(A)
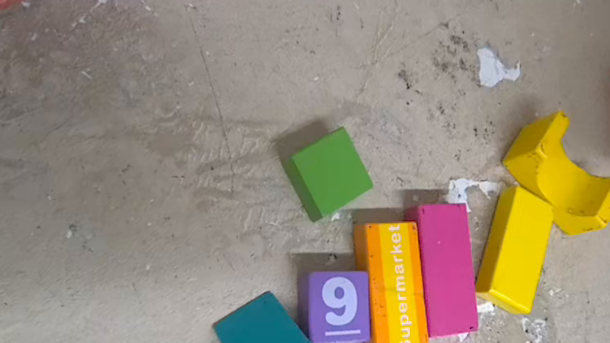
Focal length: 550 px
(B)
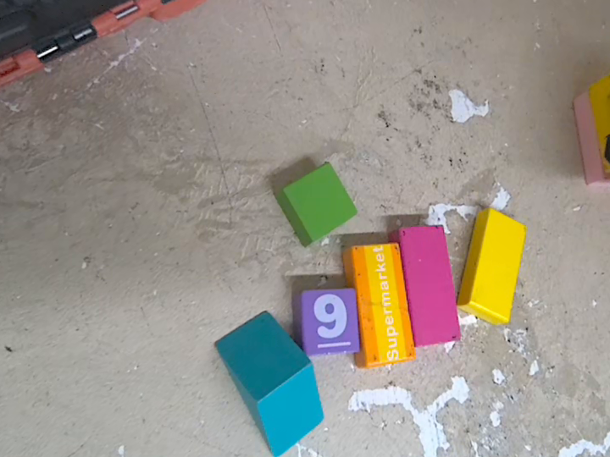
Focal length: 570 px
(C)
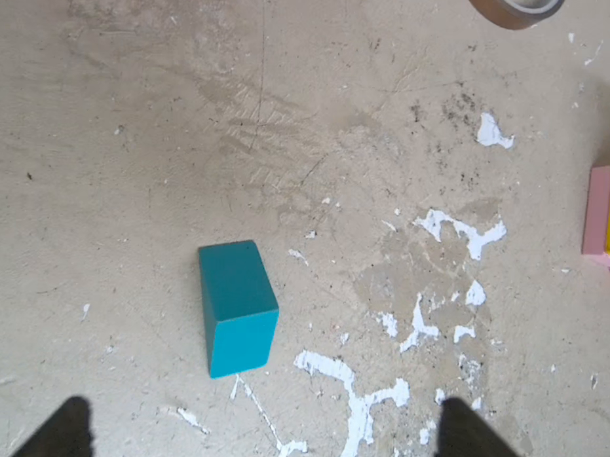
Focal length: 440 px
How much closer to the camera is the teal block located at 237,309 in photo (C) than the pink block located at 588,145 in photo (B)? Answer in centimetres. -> 19.9 cm
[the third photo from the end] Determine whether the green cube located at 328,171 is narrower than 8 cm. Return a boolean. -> true
